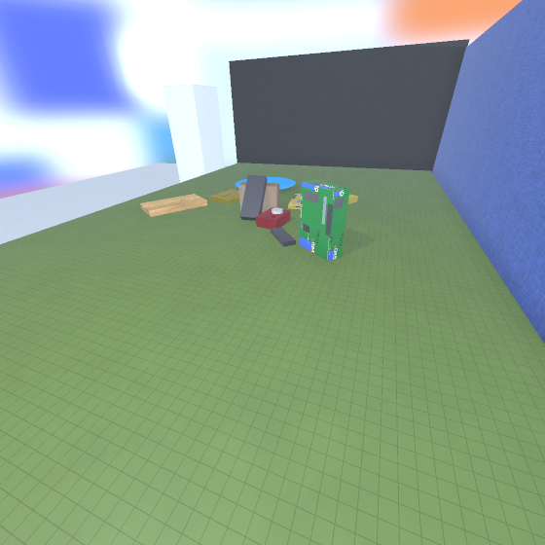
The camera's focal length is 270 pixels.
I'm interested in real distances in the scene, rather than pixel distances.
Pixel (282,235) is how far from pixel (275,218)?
Approx. 3 inches.

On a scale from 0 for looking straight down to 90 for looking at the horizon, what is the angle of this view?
Approx. 59°.

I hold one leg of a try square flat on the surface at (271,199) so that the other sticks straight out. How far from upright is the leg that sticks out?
Approx. 90°.

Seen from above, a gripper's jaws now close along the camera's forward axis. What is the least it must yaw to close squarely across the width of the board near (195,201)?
Approx. 37°.

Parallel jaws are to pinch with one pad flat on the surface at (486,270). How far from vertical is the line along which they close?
Approx. 0°.

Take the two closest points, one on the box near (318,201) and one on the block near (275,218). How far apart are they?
Approx. 4 inches.

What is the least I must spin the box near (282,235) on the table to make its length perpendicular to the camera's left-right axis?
Approx. 19°.

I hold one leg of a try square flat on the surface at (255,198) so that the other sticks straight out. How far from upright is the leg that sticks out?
Approx. 47°.

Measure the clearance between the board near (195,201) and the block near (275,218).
Approx. 10 inches.

